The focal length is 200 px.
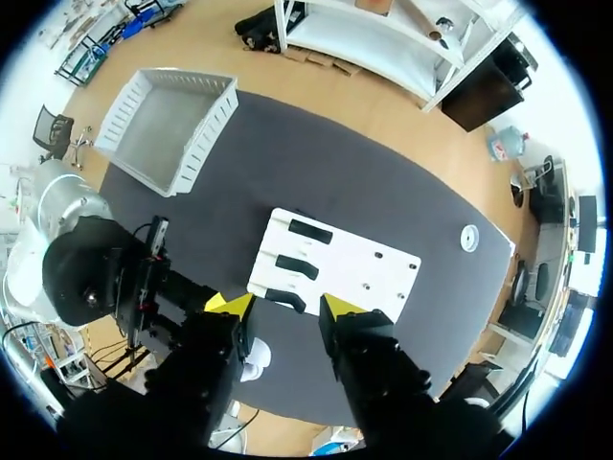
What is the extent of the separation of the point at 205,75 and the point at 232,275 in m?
0.39

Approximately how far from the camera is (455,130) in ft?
3.55

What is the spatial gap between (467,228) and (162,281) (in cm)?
53.4

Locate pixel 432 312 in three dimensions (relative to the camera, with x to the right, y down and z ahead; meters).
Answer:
(0.301, 0.195, 0.336)

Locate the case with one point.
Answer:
(254, 357)

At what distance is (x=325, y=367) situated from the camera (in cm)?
33.9

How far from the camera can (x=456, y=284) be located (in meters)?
0.34

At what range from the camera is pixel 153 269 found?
124 mm

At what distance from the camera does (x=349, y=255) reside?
0.34m

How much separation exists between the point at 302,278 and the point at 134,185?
0.42 meters

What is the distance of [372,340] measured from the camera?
0.246 feet

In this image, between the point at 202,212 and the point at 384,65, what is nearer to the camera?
the point at 202,212

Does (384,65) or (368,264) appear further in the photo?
(384,65)

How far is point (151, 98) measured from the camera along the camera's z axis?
356 millimetres

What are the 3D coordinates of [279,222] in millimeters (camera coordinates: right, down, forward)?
(-26, -2, 338)

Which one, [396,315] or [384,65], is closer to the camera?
[396,315]

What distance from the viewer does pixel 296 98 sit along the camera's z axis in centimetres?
112.4

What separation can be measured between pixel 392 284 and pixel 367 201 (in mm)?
160
